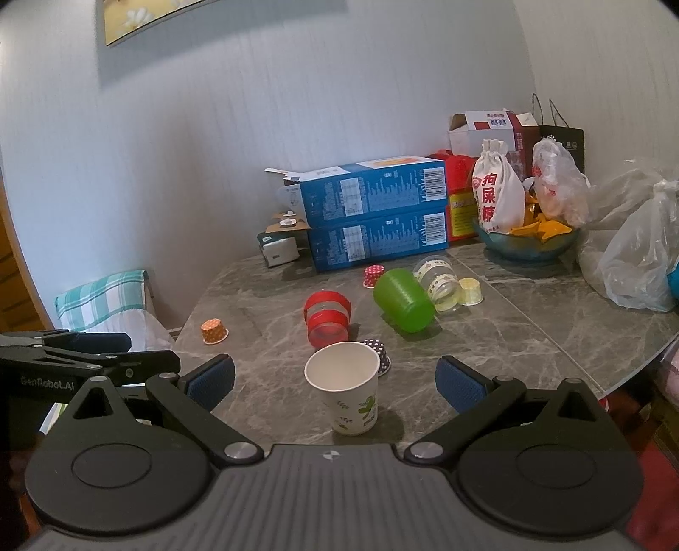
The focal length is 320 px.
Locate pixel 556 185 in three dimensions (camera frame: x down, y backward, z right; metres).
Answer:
(-0.177, -0.445, 0.395)

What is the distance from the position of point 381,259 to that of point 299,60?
1.980 feet

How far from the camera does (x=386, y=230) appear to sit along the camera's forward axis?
26.43 inches

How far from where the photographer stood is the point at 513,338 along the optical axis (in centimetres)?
37.7

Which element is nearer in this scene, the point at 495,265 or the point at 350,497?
the point at 350,497

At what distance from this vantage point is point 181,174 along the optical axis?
0.81 metres

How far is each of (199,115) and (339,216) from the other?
52.9 cm

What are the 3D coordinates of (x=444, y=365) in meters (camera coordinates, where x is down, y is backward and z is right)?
(0.034, -0.123, 0.045)

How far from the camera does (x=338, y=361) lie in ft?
1.03

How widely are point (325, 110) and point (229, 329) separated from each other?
0.64 metres

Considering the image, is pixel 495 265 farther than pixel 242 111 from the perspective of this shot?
No

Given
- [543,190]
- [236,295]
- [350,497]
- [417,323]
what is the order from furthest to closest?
[236,295] → [543,190] → [417,323] → [350,497]

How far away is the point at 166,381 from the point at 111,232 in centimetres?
103.5

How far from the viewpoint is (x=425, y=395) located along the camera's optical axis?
1.087ft

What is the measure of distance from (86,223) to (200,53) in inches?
25.99

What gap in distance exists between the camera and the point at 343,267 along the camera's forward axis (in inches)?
27.66

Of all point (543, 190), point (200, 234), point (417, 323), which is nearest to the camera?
point (417, 323)

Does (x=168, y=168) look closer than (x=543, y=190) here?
No

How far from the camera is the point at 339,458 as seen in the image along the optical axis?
5.5 centimetres

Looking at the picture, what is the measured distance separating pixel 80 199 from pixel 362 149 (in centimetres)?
94.0

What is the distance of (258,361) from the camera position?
44.9 centimetres

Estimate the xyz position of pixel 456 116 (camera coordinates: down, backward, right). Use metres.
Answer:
(-0.499, -0.796, 0.358)

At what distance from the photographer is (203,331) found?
0.51 meters
